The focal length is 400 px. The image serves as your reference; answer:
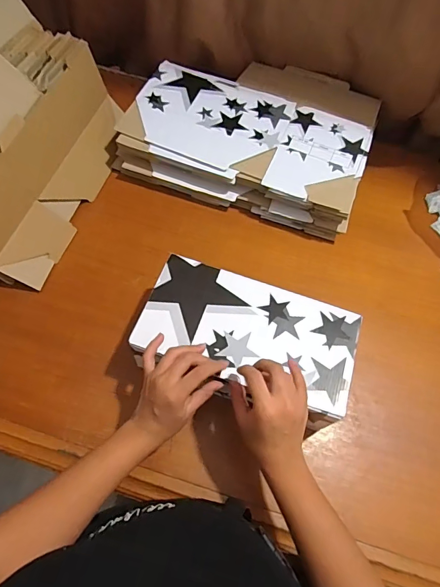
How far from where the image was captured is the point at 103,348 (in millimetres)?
602

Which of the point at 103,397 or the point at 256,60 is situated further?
the point at 256,60

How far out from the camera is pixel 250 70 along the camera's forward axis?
0.86 meters

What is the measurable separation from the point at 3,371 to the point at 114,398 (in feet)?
0.56

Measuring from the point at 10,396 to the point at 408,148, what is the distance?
0.89 m

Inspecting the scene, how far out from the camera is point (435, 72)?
68.3 centimetres

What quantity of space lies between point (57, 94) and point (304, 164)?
0.43 m

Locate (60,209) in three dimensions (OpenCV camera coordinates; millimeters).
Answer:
(-278, -146, 692)

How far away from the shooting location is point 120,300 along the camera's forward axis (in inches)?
25.03

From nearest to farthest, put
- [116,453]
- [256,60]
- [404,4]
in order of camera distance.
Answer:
[116,453]
[404,4]
[256,60]

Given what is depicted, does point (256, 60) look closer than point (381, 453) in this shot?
No

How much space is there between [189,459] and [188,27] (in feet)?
2.53

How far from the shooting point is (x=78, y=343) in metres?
0.61

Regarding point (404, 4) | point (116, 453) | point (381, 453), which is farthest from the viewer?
point (404, 4)

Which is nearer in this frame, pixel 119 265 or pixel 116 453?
pixel 116 453

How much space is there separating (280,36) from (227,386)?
26.92 inches

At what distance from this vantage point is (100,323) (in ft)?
2.03

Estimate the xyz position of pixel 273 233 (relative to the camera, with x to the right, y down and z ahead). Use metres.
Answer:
(0.099, -0.110, 0.728)

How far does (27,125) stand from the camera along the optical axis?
0.61 m

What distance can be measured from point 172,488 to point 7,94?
0.62 meters

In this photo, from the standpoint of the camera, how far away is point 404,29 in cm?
65.7

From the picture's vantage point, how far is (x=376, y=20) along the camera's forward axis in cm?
67.3

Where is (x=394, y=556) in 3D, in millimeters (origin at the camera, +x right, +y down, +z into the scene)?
(223, 336, 505)
